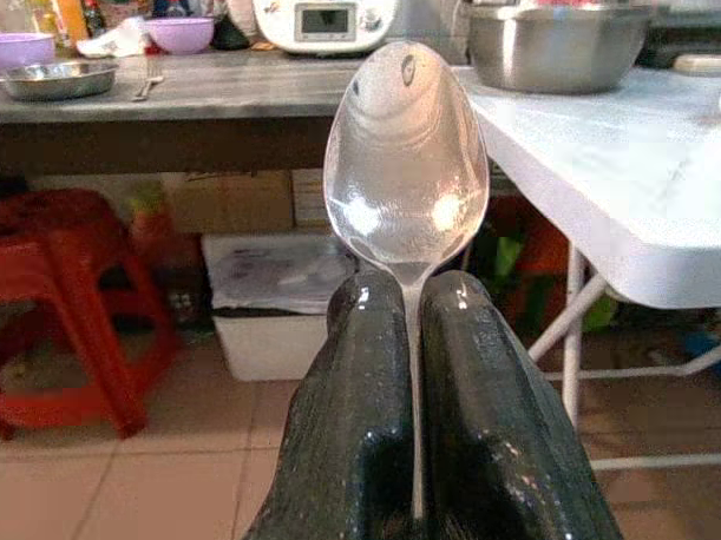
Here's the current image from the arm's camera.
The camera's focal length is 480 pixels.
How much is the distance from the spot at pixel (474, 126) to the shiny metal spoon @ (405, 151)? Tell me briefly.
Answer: approx 1.8 centimetres
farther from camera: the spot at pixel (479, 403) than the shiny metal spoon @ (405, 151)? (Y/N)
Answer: N.
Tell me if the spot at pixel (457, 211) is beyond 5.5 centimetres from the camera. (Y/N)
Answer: Y.
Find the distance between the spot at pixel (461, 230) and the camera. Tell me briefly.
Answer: I'd estimate 11.4 centimetres.
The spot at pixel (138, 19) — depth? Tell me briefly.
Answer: The camera is 105.1 centimetres from the spot at pixel (138, 19).
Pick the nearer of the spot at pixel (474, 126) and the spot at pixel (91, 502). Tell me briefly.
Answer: The spot at pixel (474, 126) is closer to the camera.
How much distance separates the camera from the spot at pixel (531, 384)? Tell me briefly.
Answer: That's 6.5 centimetres.
